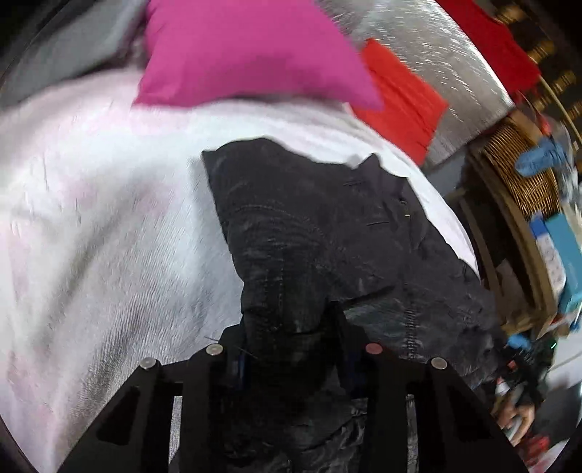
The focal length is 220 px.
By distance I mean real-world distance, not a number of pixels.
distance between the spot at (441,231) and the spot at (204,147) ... 53.1 cm
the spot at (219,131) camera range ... 21.6 cm
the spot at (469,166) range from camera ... 78.7 cm
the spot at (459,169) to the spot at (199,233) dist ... 121.7 cm
